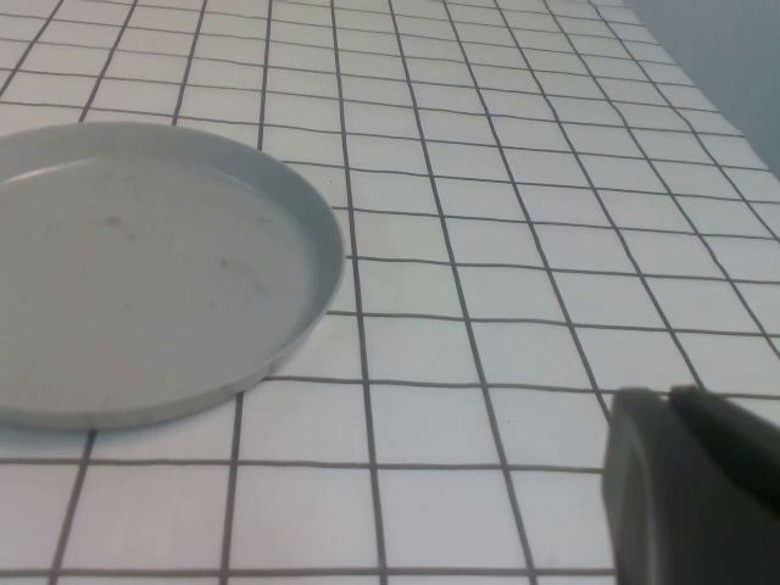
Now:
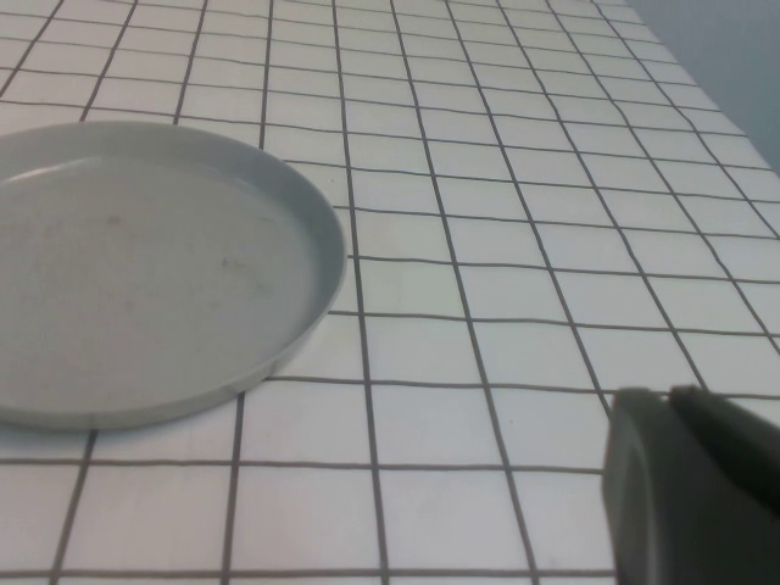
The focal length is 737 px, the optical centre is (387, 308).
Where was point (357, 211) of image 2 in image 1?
[356, 212]
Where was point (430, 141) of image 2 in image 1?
[429, 142]
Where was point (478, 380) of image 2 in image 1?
[476, 380]
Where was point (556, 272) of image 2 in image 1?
[554, 272]
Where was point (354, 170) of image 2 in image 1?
[352, 170]
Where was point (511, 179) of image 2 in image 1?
[509, 180]
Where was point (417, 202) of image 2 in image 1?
[415, 203]
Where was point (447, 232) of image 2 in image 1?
[446, 232]
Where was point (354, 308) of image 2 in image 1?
[352, 309]
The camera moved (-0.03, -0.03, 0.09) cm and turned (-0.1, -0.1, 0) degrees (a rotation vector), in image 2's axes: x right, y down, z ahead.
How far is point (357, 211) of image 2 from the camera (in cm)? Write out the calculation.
In image 1: (356, 212)
Lens distortion: small
With the camera's turn undone = (356, 212) rotated by (0.1, 0.1, 0) degrees = (357, 211)
Disparity in x = 357 − 357 = 0 px, too small to triangulate
Depth by eye ≈ 38.0 cm
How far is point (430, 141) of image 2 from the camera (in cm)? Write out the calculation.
In image 1: (429, 142)
Lens distortion: small
With the camera's turn undone = (429, 142) rotated by (0.1, 0.1, 0) degrees = (430, 141)
Disparity in x = 430 − 430 = 0 px, too small to triangulate
Depth by eye ≈ 44.5 cm
